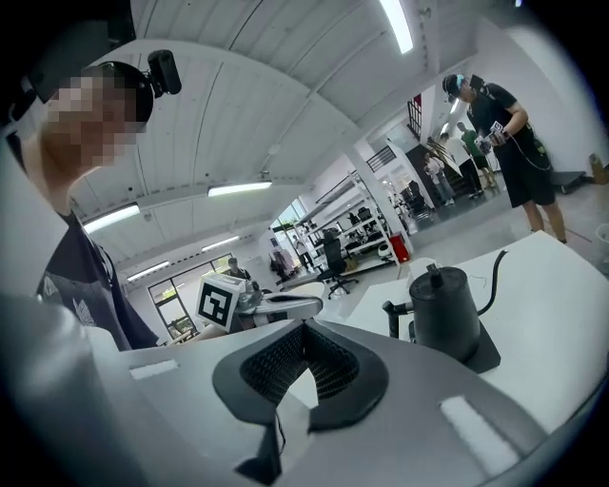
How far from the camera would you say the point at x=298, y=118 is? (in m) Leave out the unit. 1.76
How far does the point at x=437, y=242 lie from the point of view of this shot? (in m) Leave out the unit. 2.17
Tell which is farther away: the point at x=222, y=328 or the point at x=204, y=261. point at x=204, y=261
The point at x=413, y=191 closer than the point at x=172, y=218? No.
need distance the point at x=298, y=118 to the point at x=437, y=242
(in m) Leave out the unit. 3.25
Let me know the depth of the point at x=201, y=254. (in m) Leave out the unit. 4.12
